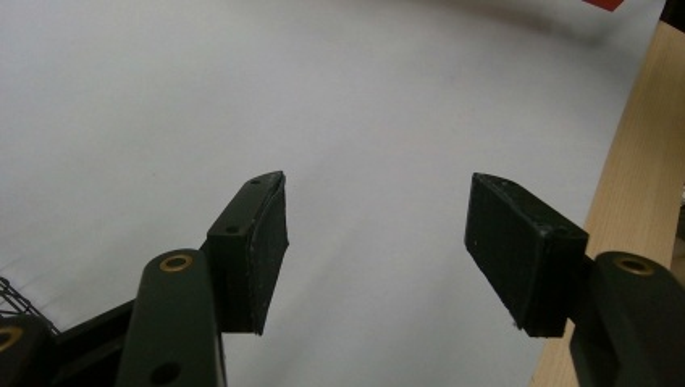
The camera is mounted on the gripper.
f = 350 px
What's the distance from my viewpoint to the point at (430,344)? 6.7 inches
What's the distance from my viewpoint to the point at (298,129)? 8.2 inches
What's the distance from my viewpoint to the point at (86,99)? 7.6 inches
